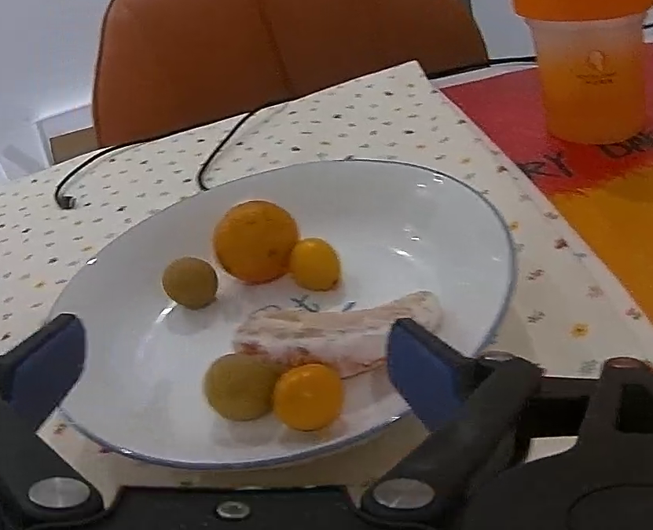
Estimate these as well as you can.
3D distance between the spot at pixel x=508, y=373 and the spot at pixel x=320, y=273 - 19 centimetres.
the spot at pixel x=334, y=280 z distance from camera - 28 centimetres.
range to the spot at pixel x=320, y=273 - 28 centimetres.
